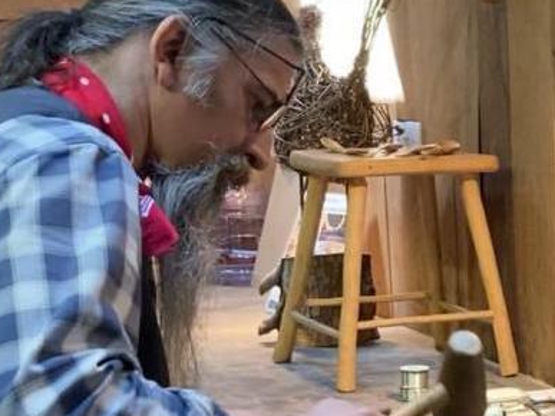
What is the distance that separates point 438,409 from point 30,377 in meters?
0.42

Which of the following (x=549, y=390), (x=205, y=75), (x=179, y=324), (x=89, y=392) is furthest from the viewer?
(x=549, y=390)

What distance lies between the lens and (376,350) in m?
3.67

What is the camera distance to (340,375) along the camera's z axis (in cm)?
317

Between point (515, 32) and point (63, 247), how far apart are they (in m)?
2.33

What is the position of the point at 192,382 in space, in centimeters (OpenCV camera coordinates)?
(-11, 22, 184)

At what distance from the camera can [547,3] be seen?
306 cm

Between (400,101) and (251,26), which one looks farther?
(400,101)

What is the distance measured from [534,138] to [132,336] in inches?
86.0

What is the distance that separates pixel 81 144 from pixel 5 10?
2.63 metres

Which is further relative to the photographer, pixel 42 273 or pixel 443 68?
pixel 443 68

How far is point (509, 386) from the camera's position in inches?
123

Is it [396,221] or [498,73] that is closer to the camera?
[498,73]

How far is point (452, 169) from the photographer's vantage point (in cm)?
317

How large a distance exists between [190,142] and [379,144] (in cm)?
223

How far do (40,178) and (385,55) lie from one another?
2531 millimetres

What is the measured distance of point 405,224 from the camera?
391 cm

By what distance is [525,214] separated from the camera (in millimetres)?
3220

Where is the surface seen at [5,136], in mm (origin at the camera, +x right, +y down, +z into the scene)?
(-210, -55, 1116)

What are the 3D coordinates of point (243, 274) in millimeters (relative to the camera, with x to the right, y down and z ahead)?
(-119, 231, 4953)

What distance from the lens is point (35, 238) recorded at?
1031mm

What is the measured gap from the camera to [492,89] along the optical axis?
3.36m

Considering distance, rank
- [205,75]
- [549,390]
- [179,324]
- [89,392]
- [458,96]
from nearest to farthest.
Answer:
[89,392] → [205,75] → [179,324] → [549,390] → [458,96]
